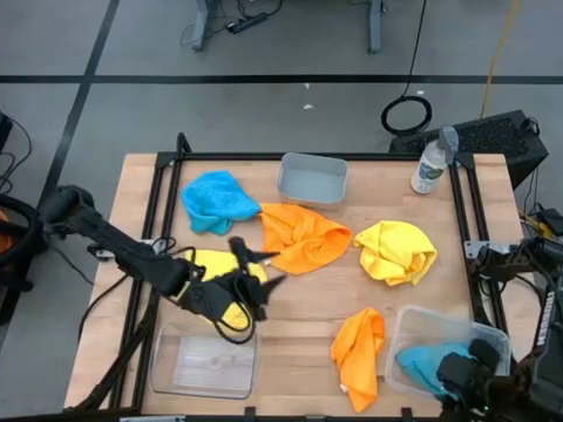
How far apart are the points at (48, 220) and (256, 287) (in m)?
0.397
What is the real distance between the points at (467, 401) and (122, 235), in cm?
67.0
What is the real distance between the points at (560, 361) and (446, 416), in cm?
20.8
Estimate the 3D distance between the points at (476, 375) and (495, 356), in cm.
8.7
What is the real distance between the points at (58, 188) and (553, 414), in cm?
87.4
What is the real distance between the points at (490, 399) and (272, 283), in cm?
44.6
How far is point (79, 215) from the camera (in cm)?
65.8
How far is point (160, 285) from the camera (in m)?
0.686
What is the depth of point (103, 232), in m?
0.667
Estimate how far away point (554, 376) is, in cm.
49.9
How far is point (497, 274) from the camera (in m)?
0.876
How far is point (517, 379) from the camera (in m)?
0.523
